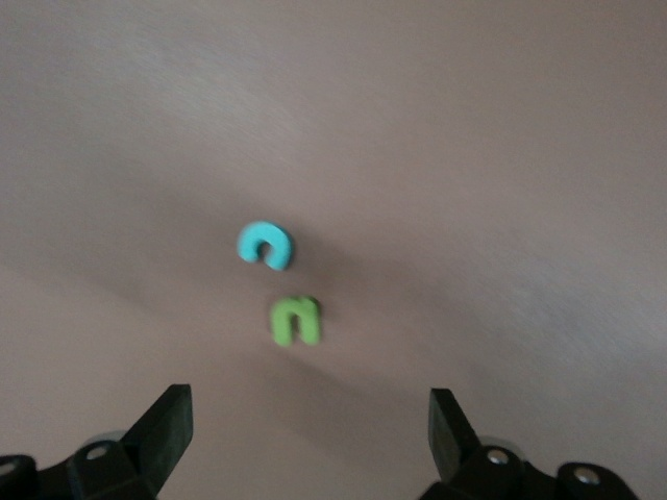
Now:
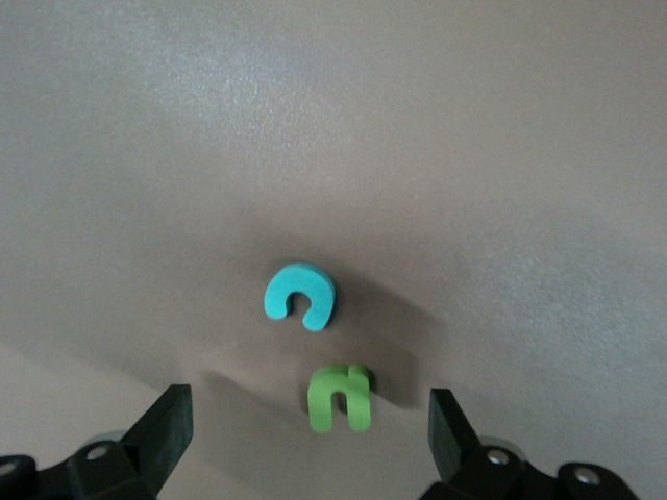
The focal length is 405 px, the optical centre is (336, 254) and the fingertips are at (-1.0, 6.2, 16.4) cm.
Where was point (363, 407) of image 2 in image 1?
[312, 325]
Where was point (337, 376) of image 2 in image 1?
[292, 303]
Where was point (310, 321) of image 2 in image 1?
[272, 263]
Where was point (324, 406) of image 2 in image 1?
[283, 325]
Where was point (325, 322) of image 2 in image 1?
[284, 265]
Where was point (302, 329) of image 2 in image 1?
[268, 270]
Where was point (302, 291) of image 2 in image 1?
[266, 239]
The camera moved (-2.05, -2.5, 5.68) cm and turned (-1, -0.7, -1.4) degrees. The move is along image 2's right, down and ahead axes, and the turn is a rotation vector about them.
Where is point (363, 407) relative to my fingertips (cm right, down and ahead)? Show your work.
Same point in image 1: (312, 325)
Lens distortion: small
Without the rotation = (312, 325) rotated by (1, 0.7, 1.4) degrees = (315, 317)
Parallax in y = 317 - 407 = -90 px
Pixels from centre = 317 - 254 = 63 px
Depth = (focal length * move down - pixels from centre * move ahead) / parallax = (405 * (-2.5) - 63 * 5.68) / (-90) = (-1012.5 - 357.84) / (-90) = -1370.34 / (-90) = 15.2 cm
Right of the camera = (x - centre x) * depth / focal length = (363 - 336) * 15.2 / 405 = 1.0 cm
Down from the camera = (y - centre y) * depth / focal length = (407 - 254) * 15.2 / 405 = 5.7 cm
From the fingertips = (right, down, depth) - fingertips = (1.0, 5.7, 15.2) - (-1.0, 6.2, 16.4) = (2.0, -0.5, -1.2) cm
If I closed now, would that point be between the fingertips? maybe
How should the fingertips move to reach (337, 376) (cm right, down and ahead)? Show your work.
Same point in image 1: (292, 303)
Lens distortion: small
Without the rotation = (292, 303) rotated by (1, 0.7, 1.4) degrees = (296, 295)
Parallax in y = 295 - 376 = -81 px
Pixels from centre = 295 - 254 = 41 px
Depth = (focal length * move down - pixels from centre * move ahead) / parallax = (405 * (-2.5) - 41 * 5.68) / (-81) = (-1012.5 - 232.88) / (-81) = -1245.38 / (-81) = 15.4 cm
Right of the camera = (x - centre x) * depth / focal length = (337 - 336) * 15.4 / 405 = 0.0 cm
Down from the camera = (y - centre y) * depth / focal length = (376 - 254) * 15.4 / 405 = 4.6 cm
From the fingertips = (right, down, depth) - fingertips = (0.0, 4.6, 15.4) - (-1.0, 6.2, 16.4) = (1.0, -1.6, -1.0) cm
If I closed now, would that point be between the fingertips? maybe
